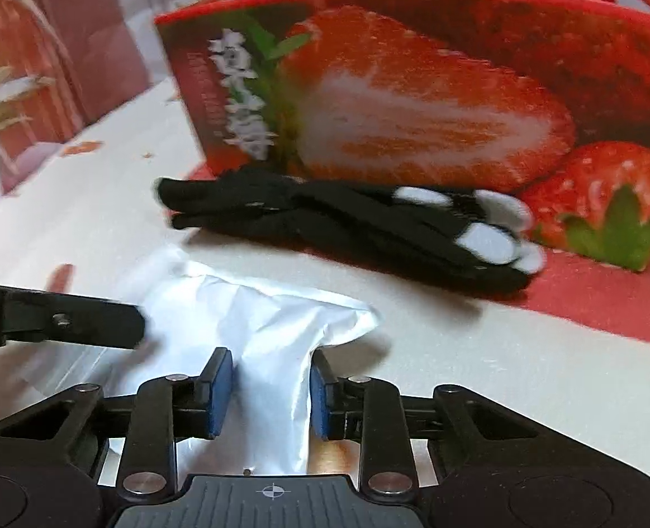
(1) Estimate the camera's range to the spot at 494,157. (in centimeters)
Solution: The depth is 19.4 centimeters.
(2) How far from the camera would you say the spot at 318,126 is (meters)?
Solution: It's roughly 0.235 meters from the lens.
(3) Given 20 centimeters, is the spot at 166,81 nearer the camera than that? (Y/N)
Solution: N
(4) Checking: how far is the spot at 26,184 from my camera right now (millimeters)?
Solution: 398 millimeters or so.
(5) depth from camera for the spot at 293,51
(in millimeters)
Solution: Estimated at 205 millimeters.
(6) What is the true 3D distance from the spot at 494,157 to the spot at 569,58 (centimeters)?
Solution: Close to 6.7 centimeters.
